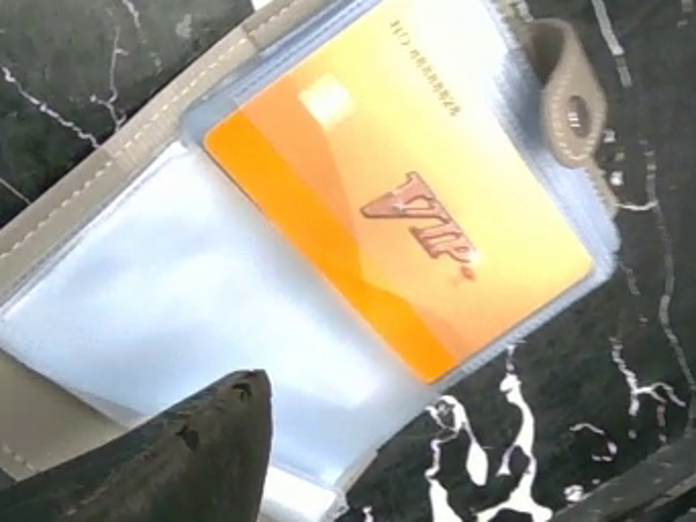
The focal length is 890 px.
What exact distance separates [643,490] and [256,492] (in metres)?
0.20

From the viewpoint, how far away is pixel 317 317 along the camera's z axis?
0.689 feet

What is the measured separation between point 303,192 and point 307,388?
0.05 metres

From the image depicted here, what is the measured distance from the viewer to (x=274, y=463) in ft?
0.70

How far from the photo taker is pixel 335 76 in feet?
0.63

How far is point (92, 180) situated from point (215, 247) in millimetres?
27

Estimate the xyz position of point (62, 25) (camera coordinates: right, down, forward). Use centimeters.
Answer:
(-5.8, -4.9, 19.7)

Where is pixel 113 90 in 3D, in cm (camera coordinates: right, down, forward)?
(-4.9, -3.7, 20.3)

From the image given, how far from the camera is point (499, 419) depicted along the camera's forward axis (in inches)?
10.46

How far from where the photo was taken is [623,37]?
245 millimetres

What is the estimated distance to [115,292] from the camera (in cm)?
18.9

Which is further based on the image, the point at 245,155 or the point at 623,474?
the point at 623,474

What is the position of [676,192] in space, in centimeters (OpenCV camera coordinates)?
(10.4, -2.2, 26.7)

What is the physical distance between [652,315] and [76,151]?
0.583 feet

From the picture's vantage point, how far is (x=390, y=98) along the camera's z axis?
0.19 m

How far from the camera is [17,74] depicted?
0.20 metres

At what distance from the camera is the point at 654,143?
259mm

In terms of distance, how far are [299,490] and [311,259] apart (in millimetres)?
57

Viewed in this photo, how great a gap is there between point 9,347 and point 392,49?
9.7cm

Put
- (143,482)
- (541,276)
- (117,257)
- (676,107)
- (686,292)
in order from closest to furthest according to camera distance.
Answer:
1. (143,482)
2. (117,257)
3. (541,276)
4. (676,107)
5. (686,292)

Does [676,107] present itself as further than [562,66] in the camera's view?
Yes

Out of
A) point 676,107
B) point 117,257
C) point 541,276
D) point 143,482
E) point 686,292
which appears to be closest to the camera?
point 143,482
